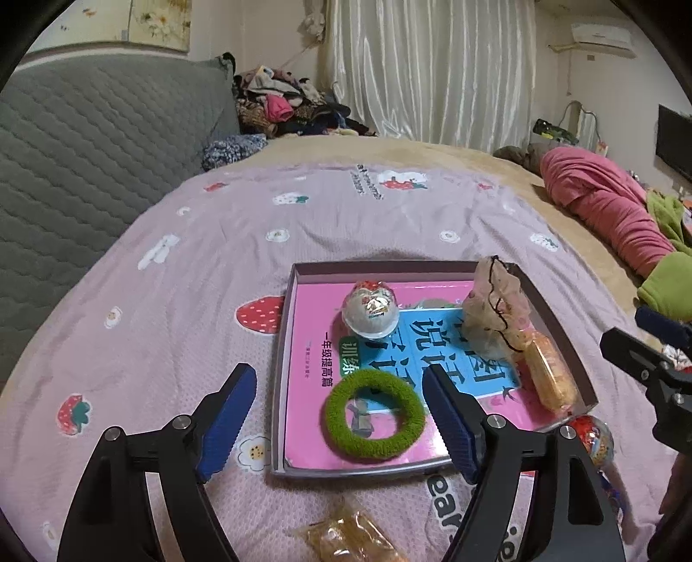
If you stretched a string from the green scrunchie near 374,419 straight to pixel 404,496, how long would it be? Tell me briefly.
Around 0.071 metres.
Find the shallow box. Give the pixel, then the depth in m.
389,267, 0.318 metres
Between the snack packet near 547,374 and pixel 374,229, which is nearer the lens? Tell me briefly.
The snack packet near 547,374 is the nearer one.
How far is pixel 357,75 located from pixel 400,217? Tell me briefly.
roughly 2.131 metres
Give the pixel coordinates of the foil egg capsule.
370,309
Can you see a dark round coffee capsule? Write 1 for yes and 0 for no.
0
